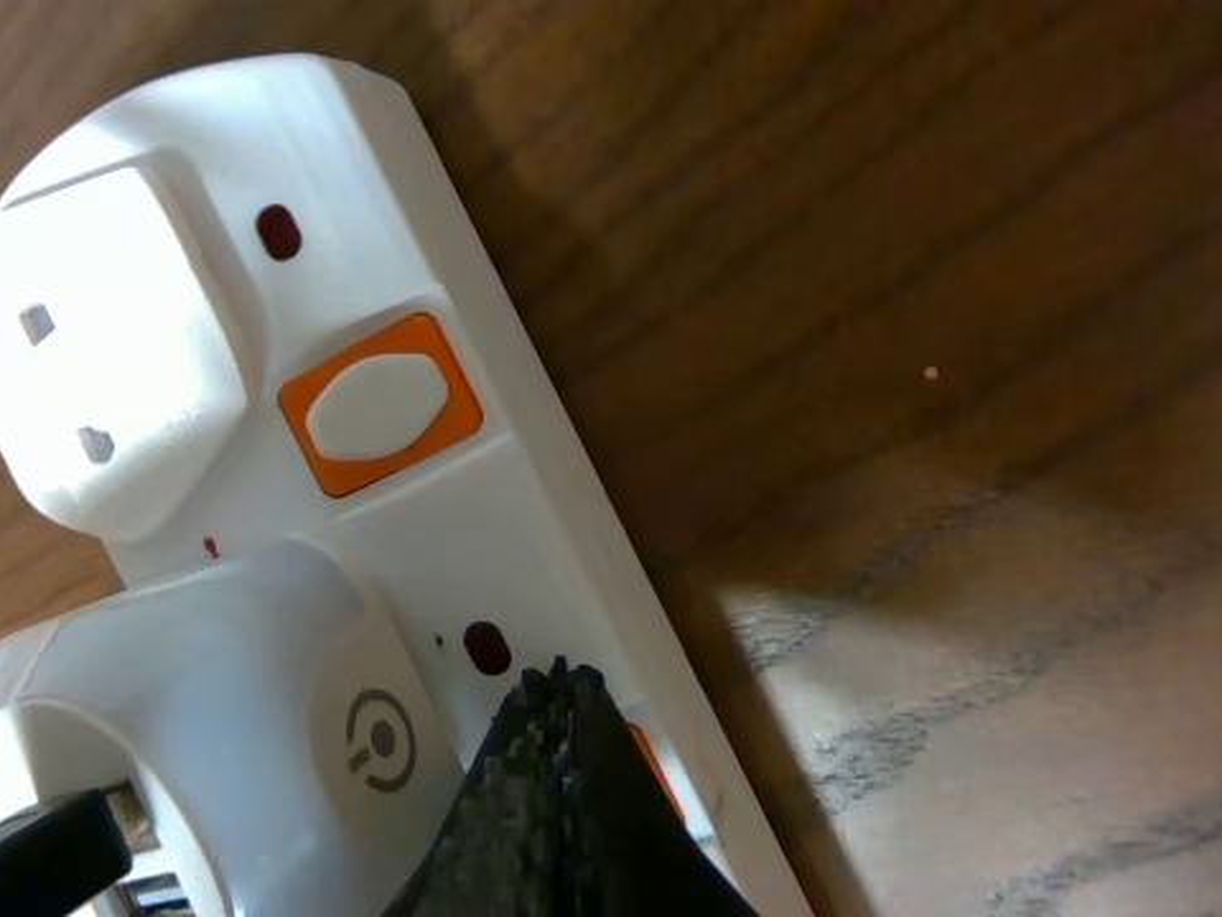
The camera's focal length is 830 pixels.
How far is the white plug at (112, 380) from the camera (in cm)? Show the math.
True size ≈ 4.5 cm
Endpoints: (23, 202), (175, 506)
Apparent size = √((175 − 23)² + (506 − 202)²) = 340 px
Distance = focal length × true size / apparent size = 830 × 4.5 / 340 = 11.0 cm
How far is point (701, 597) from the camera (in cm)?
11.3
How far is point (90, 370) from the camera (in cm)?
10.9
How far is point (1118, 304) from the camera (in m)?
0.088
